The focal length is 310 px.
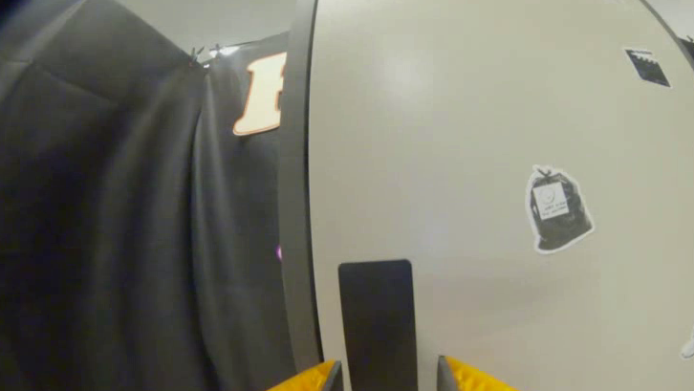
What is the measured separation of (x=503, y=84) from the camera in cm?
15.2

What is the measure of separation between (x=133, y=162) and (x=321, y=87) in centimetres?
65.0

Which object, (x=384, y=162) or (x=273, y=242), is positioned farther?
(x=273, y=242)

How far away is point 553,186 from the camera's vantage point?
0.447 ft

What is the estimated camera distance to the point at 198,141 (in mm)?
759

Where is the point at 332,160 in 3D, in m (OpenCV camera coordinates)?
(-0.008, -0.021, 0.159)

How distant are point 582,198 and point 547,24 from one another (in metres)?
0.152

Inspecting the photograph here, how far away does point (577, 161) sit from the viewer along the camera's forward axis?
0.136 meters

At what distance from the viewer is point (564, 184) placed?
5.32 inches

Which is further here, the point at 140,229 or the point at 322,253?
the point at 140,229

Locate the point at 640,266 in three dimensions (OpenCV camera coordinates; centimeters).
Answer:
(16.8, 4.0, 11.7)

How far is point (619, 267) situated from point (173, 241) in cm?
77.9

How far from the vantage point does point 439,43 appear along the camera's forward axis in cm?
16.5

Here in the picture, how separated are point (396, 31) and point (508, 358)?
0.225 meters

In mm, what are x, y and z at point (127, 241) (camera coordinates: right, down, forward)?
(-481, 88, 550)

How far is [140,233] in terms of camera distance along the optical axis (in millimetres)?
585

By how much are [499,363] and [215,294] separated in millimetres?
682

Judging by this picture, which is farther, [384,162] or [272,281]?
[272,281]

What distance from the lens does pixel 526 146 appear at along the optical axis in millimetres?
143

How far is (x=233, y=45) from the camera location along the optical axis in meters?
0.878

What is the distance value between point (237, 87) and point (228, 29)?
36.6 cm
